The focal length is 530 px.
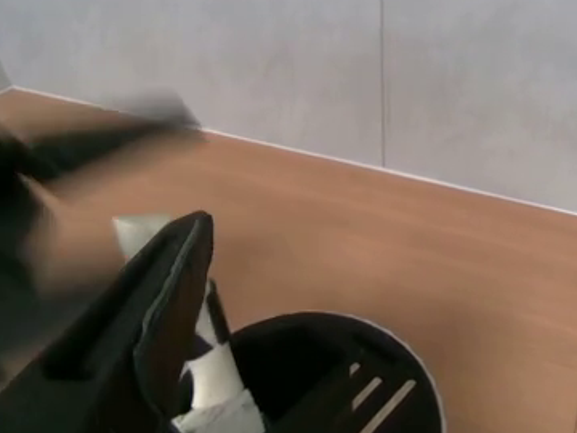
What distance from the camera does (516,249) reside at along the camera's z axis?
0.617m

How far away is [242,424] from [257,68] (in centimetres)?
59.3

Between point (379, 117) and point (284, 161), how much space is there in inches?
6.98

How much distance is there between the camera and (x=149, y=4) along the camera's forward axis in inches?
31.96

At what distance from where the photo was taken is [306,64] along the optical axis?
72.8 centimetres

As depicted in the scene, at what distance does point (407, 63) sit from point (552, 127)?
0.627 feet

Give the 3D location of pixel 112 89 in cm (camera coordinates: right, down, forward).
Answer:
(-30.0, -22.1, 98.6)

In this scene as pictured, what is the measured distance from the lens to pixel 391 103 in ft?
2.273

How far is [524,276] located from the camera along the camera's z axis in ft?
1.929

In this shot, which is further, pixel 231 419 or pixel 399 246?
pixel 399 246

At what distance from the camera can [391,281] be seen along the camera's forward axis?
62.6cm

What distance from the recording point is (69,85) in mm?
1049

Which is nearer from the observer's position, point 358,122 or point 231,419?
point 231,419

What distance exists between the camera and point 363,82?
27.37 inches

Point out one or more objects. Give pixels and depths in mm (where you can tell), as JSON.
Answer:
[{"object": "handle", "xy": [223, 400], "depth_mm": 275}, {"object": "holder", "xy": [327, 350]}]

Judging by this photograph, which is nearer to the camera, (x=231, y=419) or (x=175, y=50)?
(x=231, y=419)

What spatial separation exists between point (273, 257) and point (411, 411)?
43.5cm

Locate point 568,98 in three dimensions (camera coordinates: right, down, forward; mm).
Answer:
(313, -133, 553)
